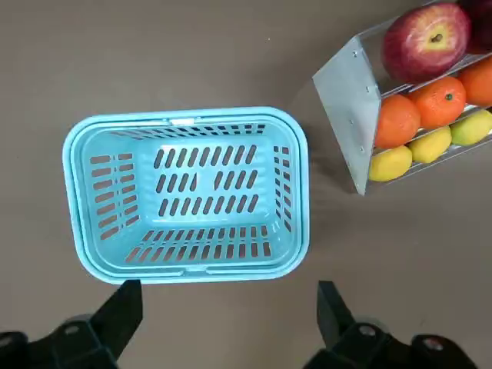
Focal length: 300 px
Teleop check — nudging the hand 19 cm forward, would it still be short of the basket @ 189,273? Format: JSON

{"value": true}

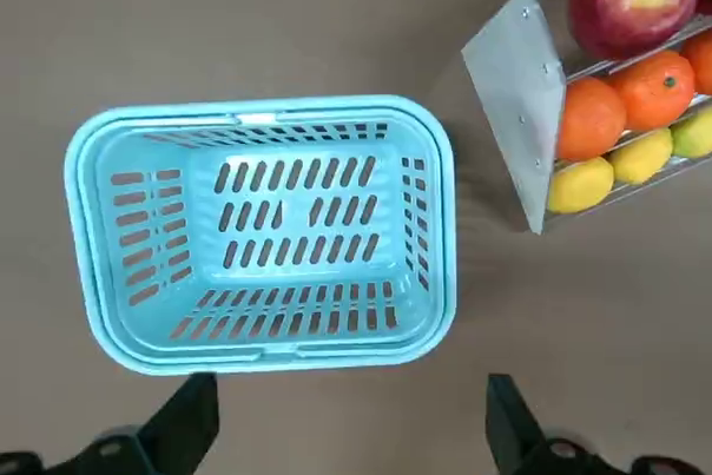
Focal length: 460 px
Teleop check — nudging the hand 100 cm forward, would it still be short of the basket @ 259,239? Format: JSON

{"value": false}

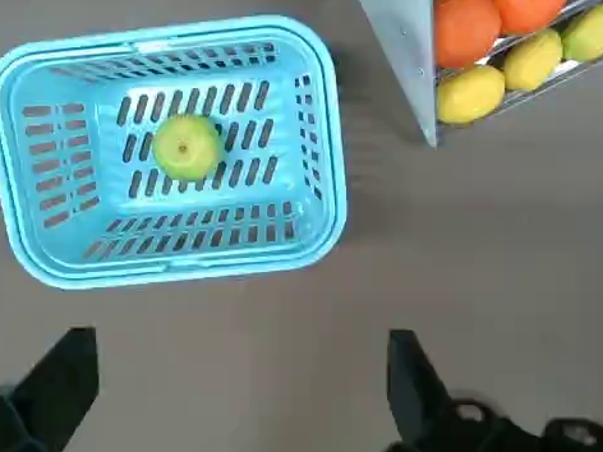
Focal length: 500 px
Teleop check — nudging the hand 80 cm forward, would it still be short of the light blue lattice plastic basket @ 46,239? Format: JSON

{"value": false}

